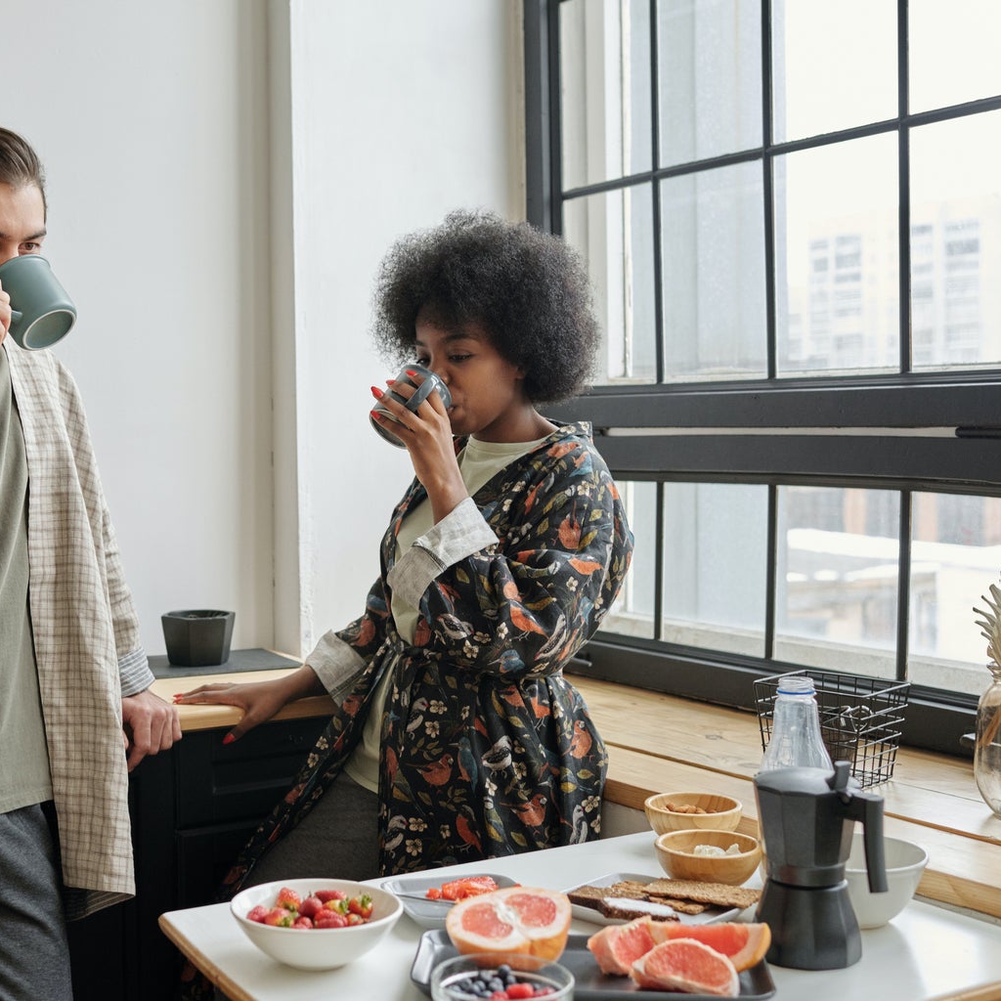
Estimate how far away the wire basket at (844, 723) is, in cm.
201.6
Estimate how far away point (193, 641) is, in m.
2.525
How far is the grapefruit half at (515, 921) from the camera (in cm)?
125.5
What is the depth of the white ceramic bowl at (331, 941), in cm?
123.9
